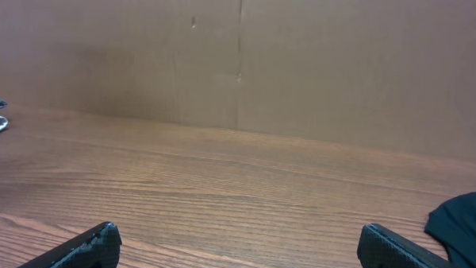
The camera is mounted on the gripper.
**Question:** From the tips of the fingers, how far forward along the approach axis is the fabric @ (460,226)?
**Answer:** 0.210 m

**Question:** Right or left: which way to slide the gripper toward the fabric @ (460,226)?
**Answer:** right

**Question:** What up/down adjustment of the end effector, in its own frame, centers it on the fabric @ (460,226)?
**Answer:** down by 0.187 m

